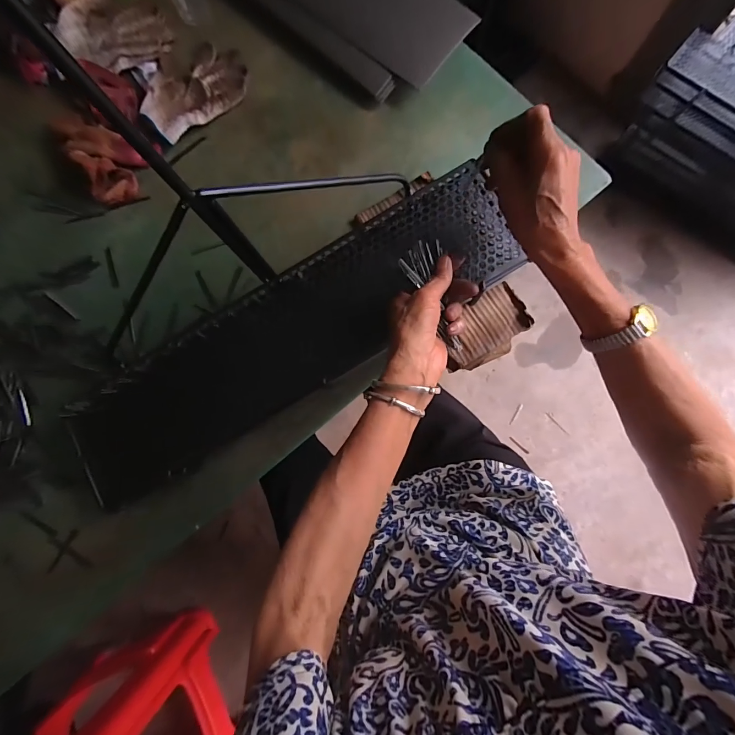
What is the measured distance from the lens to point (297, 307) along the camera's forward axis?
43.9 centimetres

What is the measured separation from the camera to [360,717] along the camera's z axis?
22.6 centimetres

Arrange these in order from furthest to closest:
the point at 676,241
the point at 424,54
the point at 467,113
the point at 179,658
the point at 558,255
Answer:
1. the point at 676,241
2. the point at 179,658
3. the point at 424,54
4. the point at 467,113
5. the point at 558,255

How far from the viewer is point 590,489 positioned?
1021 mm

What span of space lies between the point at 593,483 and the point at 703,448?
0.837 meters

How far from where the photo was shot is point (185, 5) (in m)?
0.570

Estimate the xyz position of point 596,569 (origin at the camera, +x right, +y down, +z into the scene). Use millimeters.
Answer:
(643, 568, 1002)

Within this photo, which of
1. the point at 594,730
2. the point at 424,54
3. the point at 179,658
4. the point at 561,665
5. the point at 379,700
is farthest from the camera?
the point at 179,658

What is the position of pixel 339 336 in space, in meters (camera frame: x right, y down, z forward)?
(-0.036, -0.039, 0.451)

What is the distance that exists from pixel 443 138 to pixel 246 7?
39.0 cm

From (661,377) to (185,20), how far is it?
2.723 feet

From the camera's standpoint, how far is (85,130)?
0.510m

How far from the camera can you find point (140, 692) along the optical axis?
2.623ft

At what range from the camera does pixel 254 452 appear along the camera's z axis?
1.575ft

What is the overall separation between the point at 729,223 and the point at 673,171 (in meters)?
0.232

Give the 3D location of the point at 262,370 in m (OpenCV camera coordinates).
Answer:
(-0.134, 0.004, 0.454)

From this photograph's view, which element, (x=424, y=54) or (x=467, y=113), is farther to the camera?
(x=424, y=54)

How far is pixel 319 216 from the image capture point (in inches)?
20.78

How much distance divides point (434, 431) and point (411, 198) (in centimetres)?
32.1

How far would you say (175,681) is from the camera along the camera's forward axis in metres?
0.849

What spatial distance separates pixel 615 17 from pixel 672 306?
845 mm

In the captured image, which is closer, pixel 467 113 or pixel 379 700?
pixel 379 700

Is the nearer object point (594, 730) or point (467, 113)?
point (594, 730)
